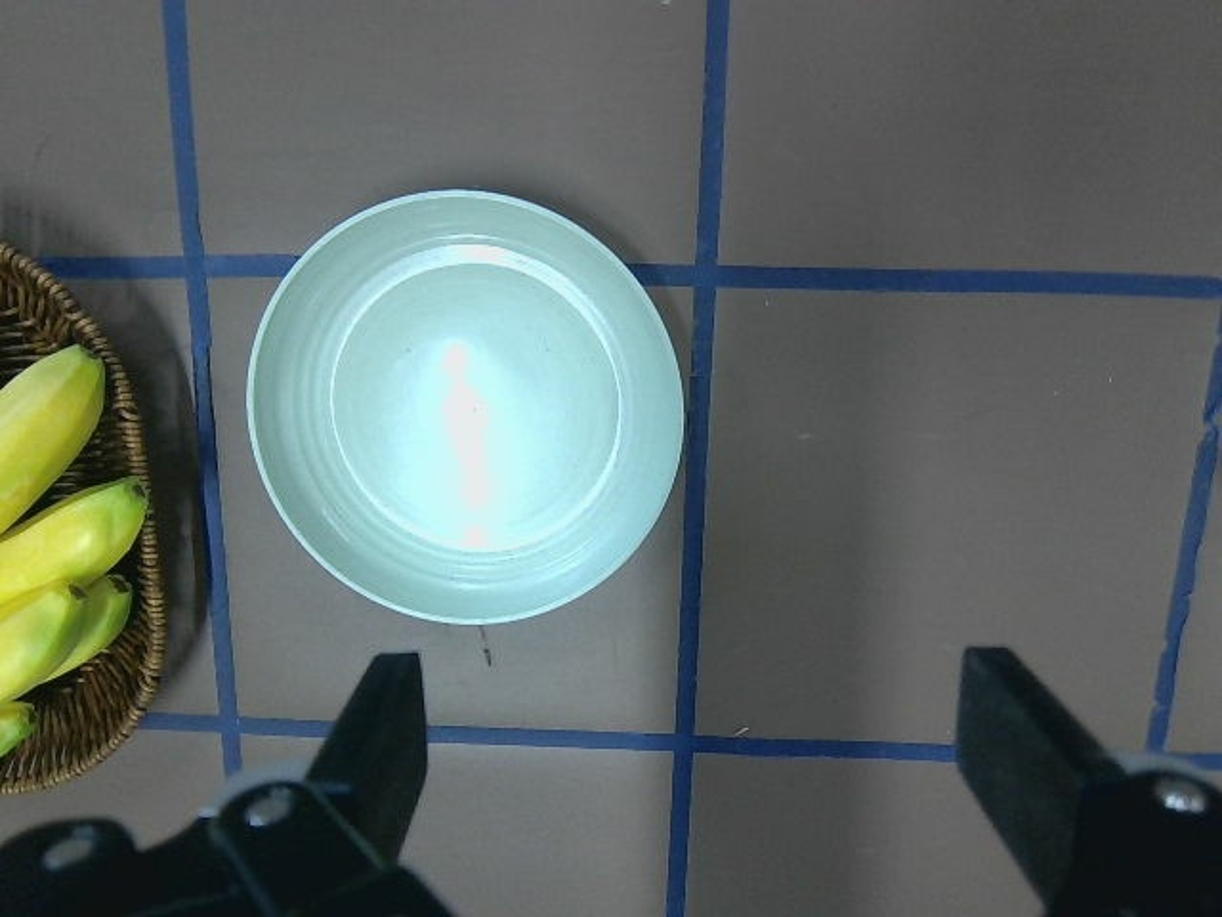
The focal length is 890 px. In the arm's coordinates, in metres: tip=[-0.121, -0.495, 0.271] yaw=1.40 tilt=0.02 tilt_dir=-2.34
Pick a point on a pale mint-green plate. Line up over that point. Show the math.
Pale mint-green plate: pixel (464, 392)
Where the gripper would land: (674, 435)
Error right in the image ~ -0.097 m
Error up in the image ~ 0.018 m
Image right, in the arm's axes = (cos(yaw), sin(yaw)) = (cos(1.40), sin(1.40)) = (0.170, 0.985)
Image up, in the arm's axes = (-sin(yaw), cos(yaw)) = (-0.985, 0.170)
Move = error right * image right + error up * image up = -0.097 * (0.170, 0.985) + 0.018 * (-0.985, 0.170) = (-0.034, -0.092) m
Target = tip + move = (-0.121, -0.495) + (-0.034, -0.092) = (-0.155, -0.587) m
Distance to move = sqrt((-0.034)**2 + (-0.092)**2) = 0.098 m
Lined up already (within 0.02 m)? 0.098 >= 0.02, so no
